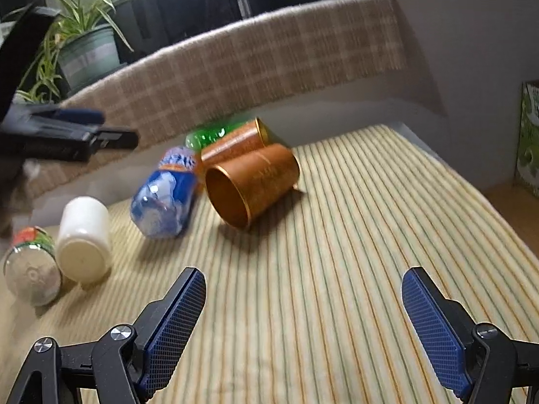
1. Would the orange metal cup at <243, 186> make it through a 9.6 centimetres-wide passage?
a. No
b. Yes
b
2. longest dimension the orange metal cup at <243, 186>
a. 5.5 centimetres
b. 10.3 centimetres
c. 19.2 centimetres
b
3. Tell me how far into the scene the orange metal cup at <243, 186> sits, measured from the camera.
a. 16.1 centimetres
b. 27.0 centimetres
b
